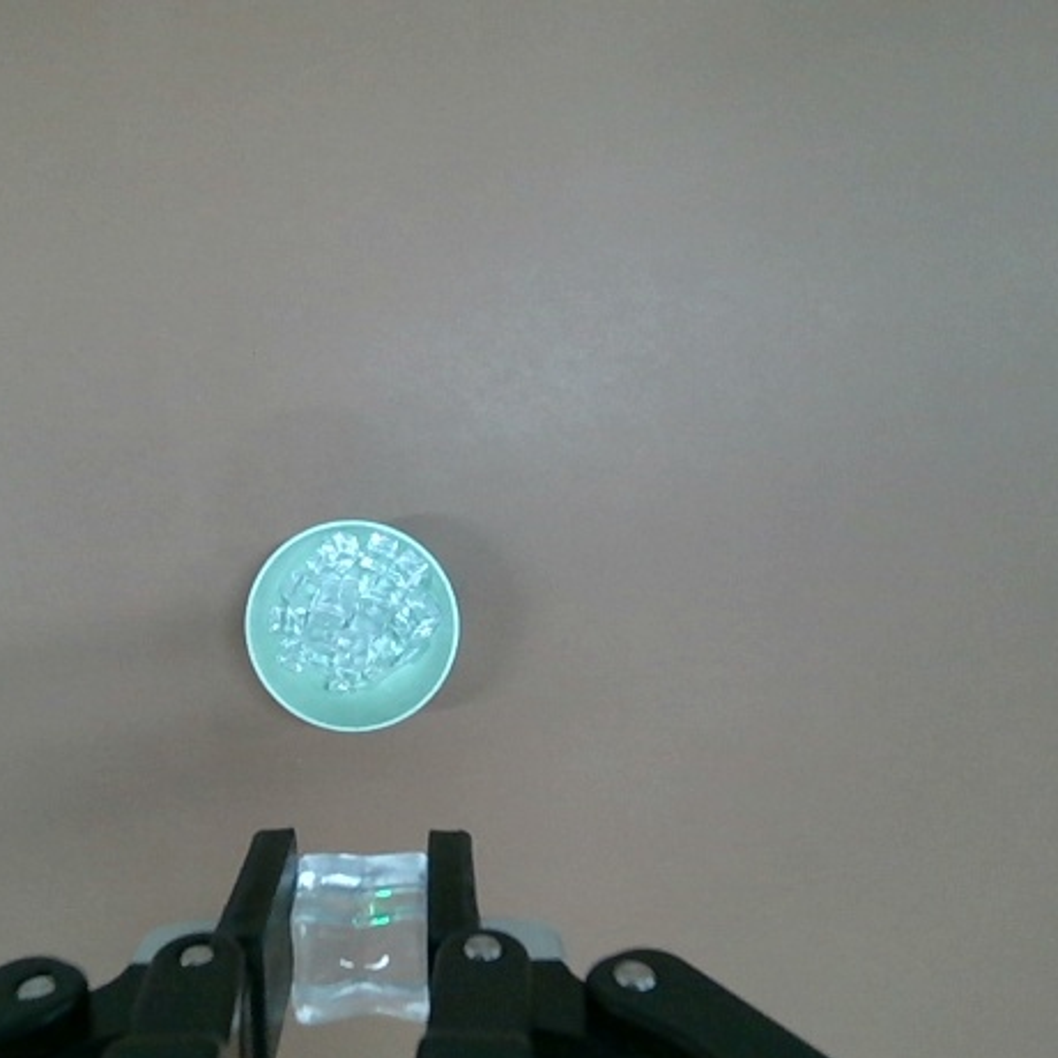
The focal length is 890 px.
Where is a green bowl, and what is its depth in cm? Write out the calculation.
Position in the image: (376, 707)
Edges: (277, 550), (426, 700)
Size in the image = √((426 − 277)² + (700 − 550)²) = 211 px
True size ≈ 13.5 cm
Distance = focal length × true size ÷ size in the image = 890 × 13.5 ÷ 211 = 56.9 cm
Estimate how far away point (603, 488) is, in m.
0.600
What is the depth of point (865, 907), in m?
0.627
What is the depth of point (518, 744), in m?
0.617
